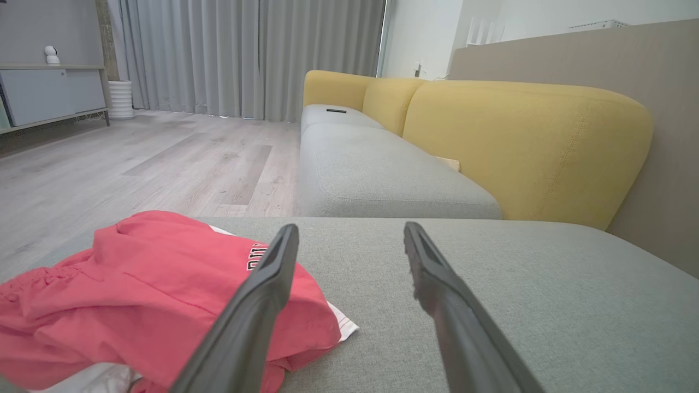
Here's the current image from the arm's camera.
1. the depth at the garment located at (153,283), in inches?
about 6.4 inches
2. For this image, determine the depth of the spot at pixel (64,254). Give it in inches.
about 13.0 inches
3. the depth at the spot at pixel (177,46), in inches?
about 119.4 inches
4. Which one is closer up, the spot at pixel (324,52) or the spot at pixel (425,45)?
the spot at pixel (425,45)
